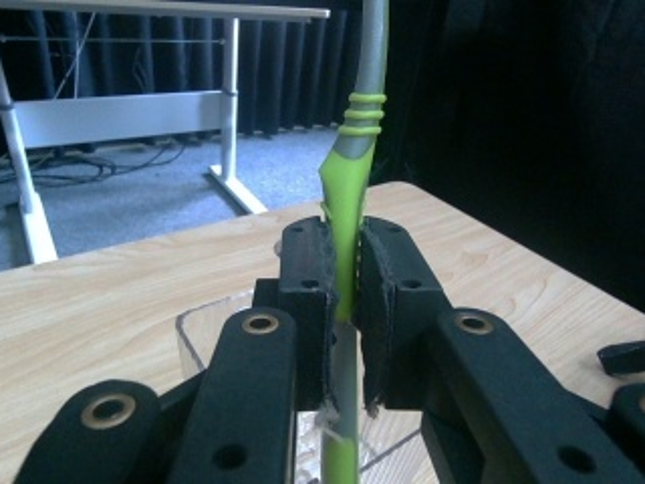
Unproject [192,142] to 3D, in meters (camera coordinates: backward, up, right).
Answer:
(-2.182, 0.505, -0.660)

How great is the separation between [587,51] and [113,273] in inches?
48.61

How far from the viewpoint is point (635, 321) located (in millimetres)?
436

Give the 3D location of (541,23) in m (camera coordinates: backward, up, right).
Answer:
(-1.193, 0.585, 0.582)

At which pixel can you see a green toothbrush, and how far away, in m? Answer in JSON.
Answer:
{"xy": [355, 152], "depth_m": 0.101}

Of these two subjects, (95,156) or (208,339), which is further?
(95,156)

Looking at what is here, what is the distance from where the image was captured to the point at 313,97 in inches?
96.12

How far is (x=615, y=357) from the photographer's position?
1.174 feet

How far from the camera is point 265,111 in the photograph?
231.2cm

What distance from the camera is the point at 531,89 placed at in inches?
49.33

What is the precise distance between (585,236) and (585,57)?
46.1 cm

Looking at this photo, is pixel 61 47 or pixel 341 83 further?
pixel 341 83

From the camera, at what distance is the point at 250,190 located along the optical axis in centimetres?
180.5

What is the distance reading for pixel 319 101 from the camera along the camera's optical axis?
8.179 feet

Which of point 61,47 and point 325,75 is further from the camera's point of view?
point 325,75

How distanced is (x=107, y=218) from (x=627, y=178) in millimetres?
1557

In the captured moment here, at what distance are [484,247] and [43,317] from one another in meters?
0.45

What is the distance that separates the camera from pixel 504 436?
0.05 m
